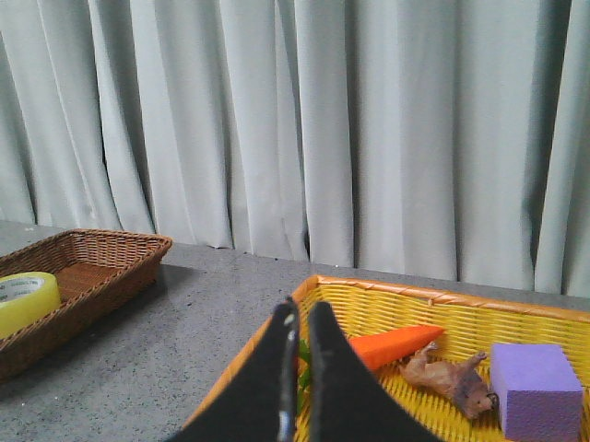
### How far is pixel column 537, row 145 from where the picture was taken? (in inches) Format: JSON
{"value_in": 23.5}

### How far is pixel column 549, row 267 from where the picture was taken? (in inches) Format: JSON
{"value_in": 24.8}

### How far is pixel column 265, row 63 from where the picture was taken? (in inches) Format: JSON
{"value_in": 27.0}

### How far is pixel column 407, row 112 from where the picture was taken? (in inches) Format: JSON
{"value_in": 24.7}

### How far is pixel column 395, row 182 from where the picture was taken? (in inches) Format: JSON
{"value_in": 26.6}

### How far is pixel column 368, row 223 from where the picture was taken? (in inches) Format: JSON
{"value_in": 28.9}

